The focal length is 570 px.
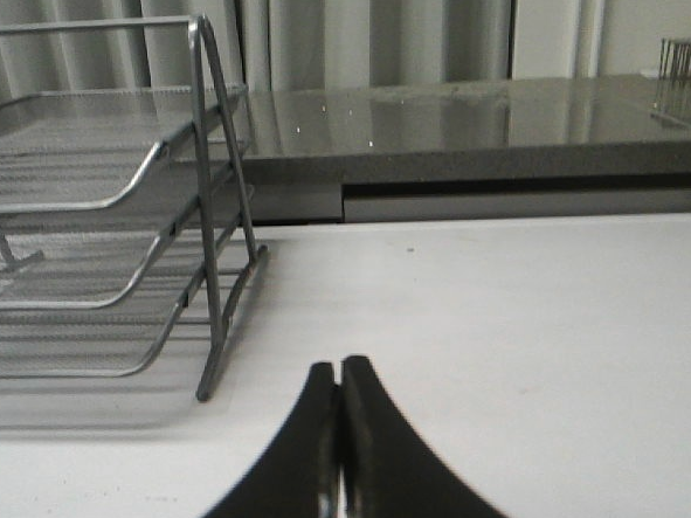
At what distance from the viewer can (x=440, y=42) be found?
120.4 cm

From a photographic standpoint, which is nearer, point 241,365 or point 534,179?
point 241,365

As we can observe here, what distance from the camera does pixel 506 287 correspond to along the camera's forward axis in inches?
23.14

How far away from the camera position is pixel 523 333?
509 millimetres

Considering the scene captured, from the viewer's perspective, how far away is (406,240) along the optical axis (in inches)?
27.75

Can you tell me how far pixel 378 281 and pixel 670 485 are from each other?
32.3 cm

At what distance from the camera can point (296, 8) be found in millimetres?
1212

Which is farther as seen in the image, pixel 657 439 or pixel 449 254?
pixel 449 254

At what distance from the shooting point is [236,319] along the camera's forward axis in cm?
54.9

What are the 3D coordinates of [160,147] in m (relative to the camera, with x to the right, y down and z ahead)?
(-0.124, -0.075, 0.385)

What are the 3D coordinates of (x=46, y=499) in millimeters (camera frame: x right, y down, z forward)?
(-186, 150, 361)

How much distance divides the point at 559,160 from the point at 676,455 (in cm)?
41.6

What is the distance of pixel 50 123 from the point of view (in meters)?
0.64

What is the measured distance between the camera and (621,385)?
0.44 m

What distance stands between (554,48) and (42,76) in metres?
1.13

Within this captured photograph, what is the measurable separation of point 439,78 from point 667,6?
46.5cm

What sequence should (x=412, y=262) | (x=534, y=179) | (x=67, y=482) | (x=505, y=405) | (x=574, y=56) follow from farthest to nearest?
1. (x=574, y=56)
2. (x=534, y=179)
3. (x=412, y=262)
4. (x=505, y=405)
5. (x=67, y=482)

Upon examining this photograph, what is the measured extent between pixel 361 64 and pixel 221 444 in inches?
39.67

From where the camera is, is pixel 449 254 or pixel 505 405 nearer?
pixel 505 405

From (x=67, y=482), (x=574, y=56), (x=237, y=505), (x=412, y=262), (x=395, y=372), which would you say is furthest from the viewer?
(x=574, y=56)

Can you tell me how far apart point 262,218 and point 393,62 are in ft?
2.23

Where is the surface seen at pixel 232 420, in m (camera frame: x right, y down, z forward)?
(-0.083, 0.117, 0.421)

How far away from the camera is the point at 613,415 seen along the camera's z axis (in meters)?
0.41
